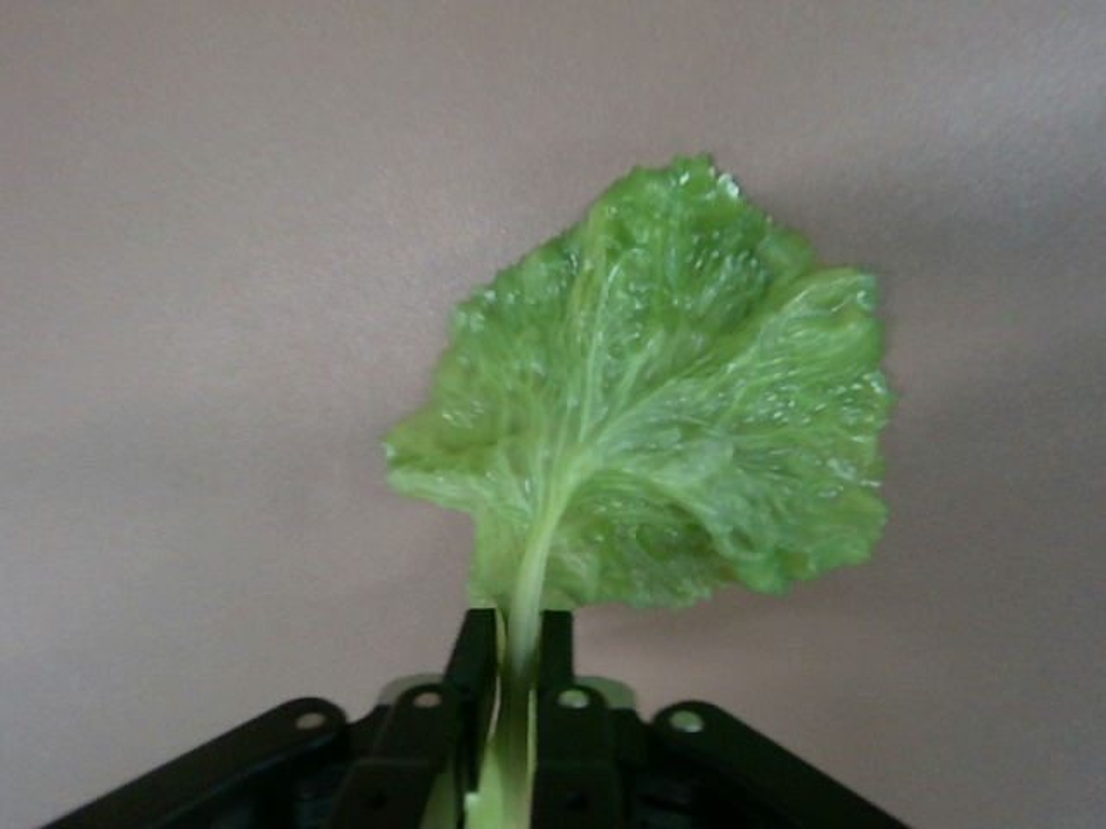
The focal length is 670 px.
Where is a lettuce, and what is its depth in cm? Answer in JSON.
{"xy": [650, 422], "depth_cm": 16.0}
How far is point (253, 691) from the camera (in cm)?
23.0
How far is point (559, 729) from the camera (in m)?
0.11
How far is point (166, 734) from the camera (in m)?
0.24
